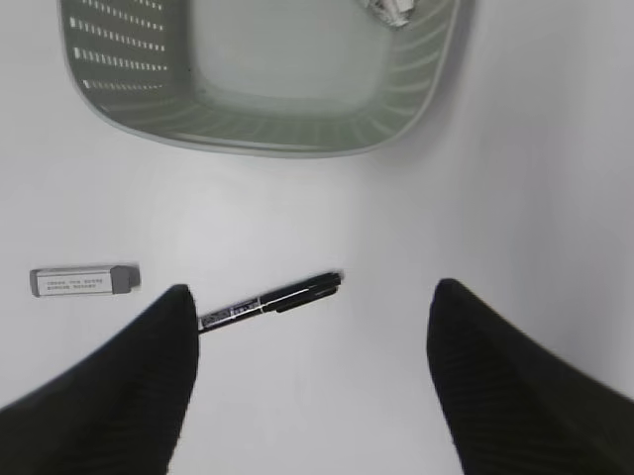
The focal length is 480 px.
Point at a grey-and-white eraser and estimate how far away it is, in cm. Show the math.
Pixel: (95, 279)
Edge pixels: (31, 282), (138, 279)
Apparent size = √((138 - 31)² + (282 - 279)²) = 107 px
True size ≈ 6.3 cm
Distance from the camera = focal length · true size / apparent size = 480 · 6.3 / 107 = 28.3 cm
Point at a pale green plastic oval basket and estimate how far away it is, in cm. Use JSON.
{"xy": [275, 78], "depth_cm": 27.4}
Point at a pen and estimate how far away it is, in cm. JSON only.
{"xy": [293, 296], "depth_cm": 29.1}
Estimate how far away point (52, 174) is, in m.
0.288
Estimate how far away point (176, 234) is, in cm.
29.2
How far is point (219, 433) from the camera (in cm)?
31.5
